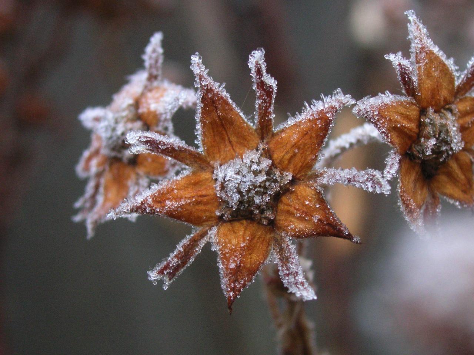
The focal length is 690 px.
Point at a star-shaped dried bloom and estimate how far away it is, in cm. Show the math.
Position in the image: (245, 183)
Opposite edges: (228, 307), (262, 51)
Size in pixels = √((262 - 228)² + (307 - 51)²) = 258 px
Real size ≈ 2.0 cm
Distance from the camera = focal length × real size / size in pixels = 690 × 2.0 / 258 = 5.3 cm
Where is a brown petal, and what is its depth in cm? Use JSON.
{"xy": [220, 119], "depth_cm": 5.3}
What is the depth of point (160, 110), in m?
0.060
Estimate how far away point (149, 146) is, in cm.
5.3
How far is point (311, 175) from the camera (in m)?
0.053
